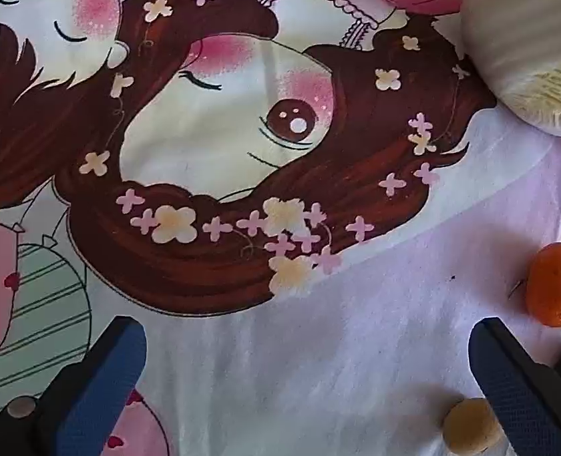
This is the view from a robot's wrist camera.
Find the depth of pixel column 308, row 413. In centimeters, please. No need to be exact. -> 14 centimeters
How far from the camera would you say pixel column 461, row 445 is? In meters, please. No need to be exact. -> 0.13 meters
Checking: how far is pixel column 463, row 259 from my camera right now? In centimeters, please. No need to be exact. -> 16 centimeters
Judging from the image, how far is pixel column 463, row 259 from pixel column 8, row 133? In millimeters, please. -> 207 millimeters
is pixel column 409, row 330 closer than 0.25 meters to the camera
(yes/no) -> yes
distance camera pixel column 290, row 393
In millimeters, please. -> 145 millimeters
